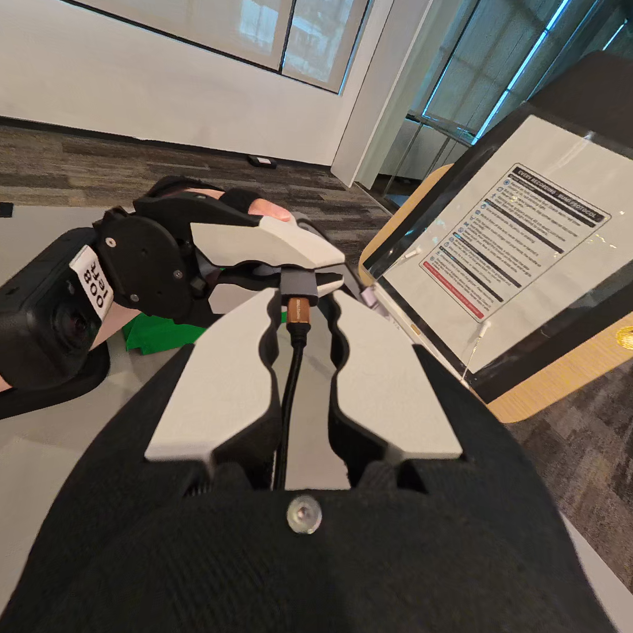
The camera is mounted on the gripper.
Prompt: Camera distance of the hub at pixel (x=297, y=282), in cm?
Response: 16.5 centimeters from the camera.

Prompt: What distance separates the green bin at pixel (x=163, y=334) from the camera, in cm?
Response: 40.2 centimeters.

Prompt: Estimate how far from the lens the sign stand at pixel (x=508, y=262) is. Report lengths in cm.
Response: It's about 39.4 centimeters away.

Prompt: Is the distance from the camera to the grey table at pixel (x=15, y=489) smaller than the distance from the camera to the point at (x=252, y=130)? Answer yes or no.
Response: yes

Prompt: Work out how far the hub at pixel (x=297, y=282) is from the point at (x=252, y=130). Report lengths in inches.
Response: Roughly 126.9 inches in a straight line.

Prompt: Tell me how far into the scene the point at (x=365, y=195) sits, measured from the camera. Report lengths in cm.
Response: 342.5 centimeters from the camera.

